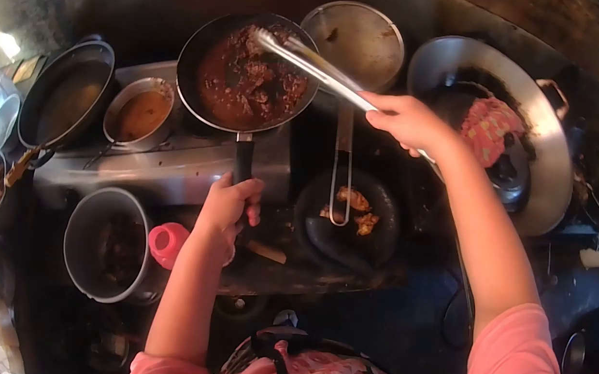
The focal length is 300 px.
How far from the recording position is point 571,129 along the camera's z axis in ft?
2.62

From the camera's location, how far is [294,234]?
2.152ft

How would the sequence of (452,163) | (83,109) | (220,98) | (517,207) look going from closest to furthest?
(452,163)
(220,98)
(83,109)
(517,207)

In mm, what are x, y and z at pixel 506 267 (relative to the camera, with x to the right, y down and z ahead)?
(224, 84, 258)

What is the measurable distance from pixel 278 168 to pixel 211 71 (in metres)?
0.24

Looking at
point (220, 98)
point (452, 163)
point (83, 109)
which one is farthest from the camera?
point (83, 109)

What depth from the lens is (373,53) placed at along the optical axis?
0.63m

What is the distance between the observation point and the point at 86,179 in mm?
586

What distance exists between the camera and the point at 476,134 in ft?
1.95

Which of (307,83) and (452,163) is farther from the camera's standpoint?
(307,83)

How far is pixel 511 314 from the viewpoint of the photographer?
0.24 m

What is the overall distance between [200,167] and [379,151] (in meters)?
0.46

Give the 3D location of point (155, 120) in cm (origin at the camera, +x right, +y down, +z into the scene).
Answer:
(-30.4, -14.4, 56.6)

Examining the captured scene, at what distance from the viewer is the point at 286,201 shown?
0.67 metres

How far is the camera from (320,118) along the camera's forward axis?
650 mm

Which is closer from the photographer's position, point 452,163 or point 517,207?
point 452,163

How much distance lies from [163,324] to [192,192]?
32.8cm

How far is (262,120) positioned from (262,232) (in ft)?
0.89

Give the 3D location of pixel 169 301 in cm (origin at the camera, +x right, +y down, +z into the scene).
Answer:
(-16.4, 13.7, 32.4)

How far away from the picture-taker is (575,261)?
1377 mm

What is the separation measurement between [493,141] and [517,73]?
0.38m

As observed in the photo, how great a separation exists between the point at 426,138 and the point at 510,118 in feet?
1.53
